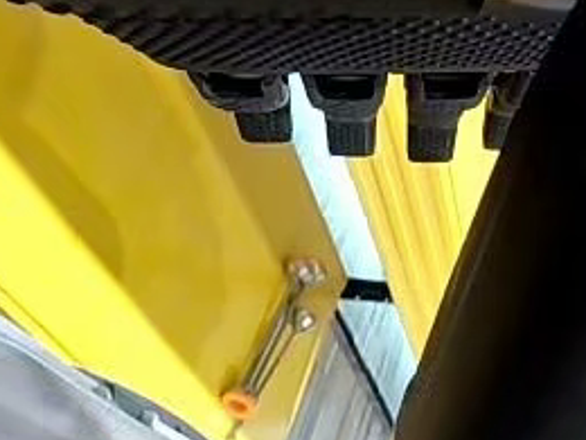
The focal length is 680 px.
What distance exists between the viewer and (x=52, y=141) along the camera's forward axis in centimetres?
54.4

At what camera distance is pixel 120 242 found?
0.612 m

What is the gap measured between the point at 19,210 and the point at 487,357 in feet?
1.678

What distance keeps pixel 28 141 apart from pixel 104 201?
86 mm

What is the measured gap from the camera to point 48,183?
1.781 ft

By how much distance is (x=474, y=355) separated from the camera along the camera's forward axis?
63 millimetres

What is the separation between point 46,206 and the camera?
54.5 cm

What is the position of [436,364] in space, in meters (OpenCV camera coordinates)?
(0.015, 0.016, 0.071)

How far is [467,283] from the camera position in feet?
0.216

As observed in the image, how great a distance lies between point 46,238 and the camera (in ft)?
1.797

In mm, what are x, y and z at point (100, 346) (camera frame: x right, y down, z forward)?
(-157, 106, 601)

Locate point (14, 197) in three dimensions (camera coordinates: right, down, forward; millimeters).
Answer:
(-195, -16, 522)

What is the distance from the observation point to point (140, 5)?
6.8 centimetres

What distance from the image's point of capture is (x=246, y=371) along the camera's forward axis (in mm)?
800
